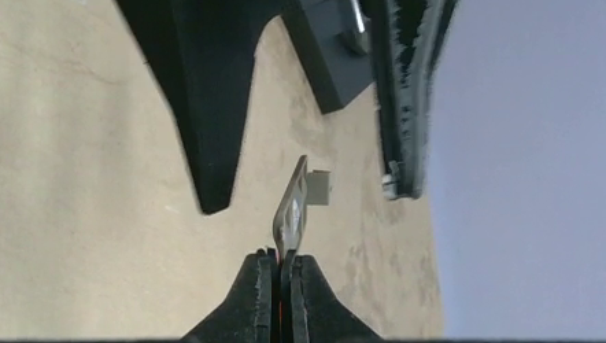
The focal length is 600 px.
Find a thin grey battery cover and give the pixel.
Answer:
(292, 203)

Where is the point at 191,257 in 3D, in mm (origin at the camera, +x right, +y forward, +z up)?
(-76, 405, -58)

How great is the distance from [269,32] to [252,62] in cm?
35.7

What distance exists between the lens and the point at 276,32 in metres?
0.547

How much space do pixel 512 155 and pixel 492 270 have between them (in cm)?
14.5

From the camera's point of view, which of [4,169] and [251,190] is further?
[251,190]

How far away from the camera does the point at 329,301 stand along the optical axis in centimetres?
10.1

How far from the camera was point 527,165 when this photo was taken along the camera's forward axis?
29.08 inches

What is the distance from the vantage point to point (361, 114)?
654mm

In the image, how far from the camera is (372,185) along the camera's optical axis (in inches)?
25.31

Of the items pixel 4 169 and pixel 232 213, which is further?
pixel 232 213

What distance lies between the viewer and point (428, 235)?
0.746m

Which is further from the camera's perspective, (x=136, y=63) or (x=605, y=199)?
(x=605, y=199)

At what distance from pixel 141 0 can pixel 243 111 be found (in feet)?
0.145

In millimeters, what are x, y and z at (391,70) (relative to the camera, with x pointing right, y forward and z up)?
(21, 138, 24)

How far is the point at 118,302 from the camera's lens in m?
0.350

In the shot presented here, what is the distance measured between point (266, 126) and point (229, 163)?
341mm

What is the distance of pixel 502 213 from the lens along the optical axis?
746 mm
